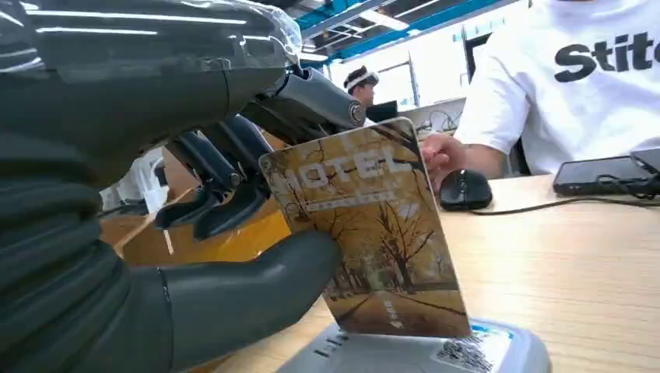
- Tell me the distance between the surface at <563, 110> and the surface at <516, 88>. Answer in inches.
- about 4.0 inches
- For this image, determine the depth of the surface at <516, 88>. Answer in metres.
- about 0.690 metres
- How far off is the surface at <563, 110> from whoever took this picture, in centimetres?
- about 64.6 centimetres
